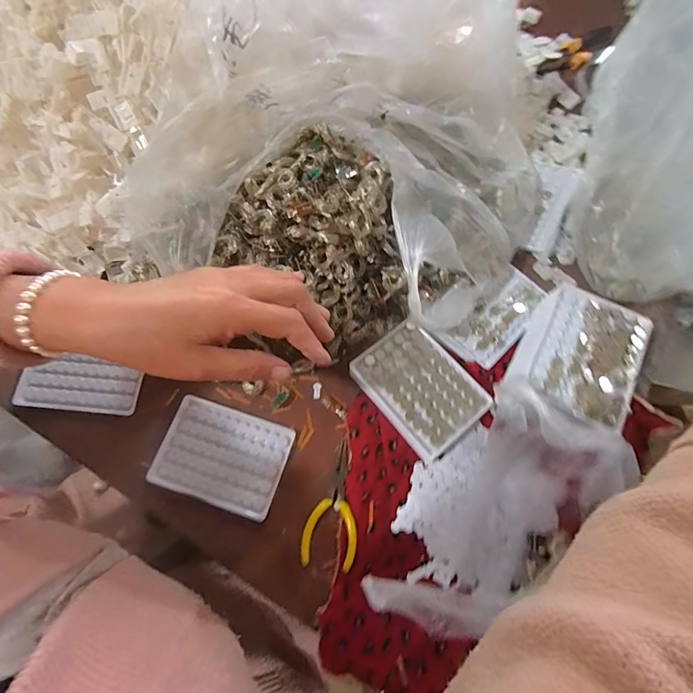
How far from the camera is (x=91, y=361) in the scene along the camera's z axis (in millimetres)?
460

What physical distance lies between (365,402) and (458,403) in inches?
3.91

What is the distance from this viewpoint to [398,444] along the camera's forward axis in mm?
429

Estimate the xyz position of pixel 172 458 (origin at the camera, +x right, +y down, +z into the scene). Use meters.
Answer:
(-0.186, 0.119, 0.423)

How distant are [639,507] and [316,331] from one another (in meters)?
0.231

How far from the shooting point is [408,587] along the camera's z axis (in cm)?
30.8

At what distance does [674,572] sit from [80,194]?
589 millimetres

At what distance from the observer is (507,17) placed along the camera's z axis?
0.434 m

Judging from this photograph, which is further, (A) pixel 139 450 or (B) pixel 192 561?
(B) pixel 192 561

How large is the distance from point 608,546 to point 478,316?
0.299m

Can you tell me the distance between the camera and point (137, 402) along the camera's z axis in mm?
442

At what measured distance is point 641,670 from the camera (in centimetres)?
14.0

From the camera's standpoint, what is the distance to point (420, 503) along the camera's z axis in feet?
1.346

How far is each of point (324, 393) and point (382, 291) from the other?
0.135 meters

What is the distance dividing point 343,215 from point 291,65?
0.157m

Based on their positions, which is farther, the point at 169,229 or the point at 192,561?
the point at 192,561

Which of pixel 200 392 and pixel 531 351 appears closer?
pixel 531 351

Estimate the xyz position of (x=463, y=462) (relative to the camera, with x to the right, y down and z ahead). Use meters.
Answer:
(0.125, 0.124, 0.424)

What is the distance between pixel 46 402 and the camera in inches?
17.36

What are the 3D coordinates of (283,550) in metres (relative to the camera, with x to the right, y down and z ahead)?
(-0.063, 0.206, 0.400)

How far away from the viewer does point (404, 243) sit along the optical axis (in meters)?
0.354
